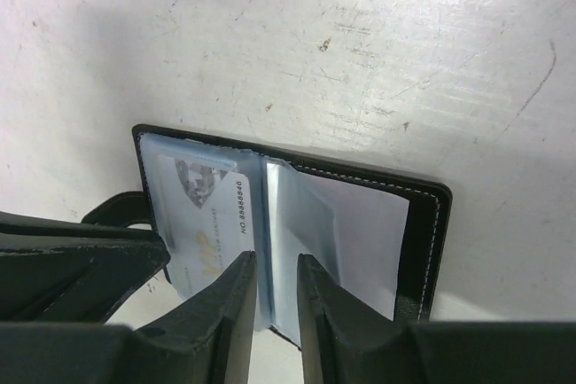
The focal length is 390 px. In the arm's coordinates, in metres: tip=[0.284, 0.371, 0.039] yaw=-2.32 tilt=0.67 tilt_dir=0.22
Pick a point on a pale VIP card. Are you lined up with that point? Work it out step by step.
Pale VIP card: pixel (206, 208)
Where the gripper would land if lowered vertically: (303, 234)
Error right in the picture: about -0.049 m
Error up in the picture: about 0.001 m
Picture right, in the arm's axes = (cos(yaw), sin(yaw)) = (cos(-2.32), sin(-2.32)) = (-0.681, -0.732)
Picture up, in the arm's axes = (-sin(yaw), cos(yaw)) = (0.732, -0.681)
Move = error right * picture right + error up * picture up = -0.049 * (-0.681, -0.732) + 0.001 * (0.732, -0.681) = (0.034, 0.035) m
New position = tip + move = (0.284, 0.371) + (0.034, 0.035) = (0.318, 0.406) m
Length of the move = sqrt(0.034^2 + 0.035^2) = 0.049 m
Lined up (within 0.02 m)? 0.049 >= 0.02, so no
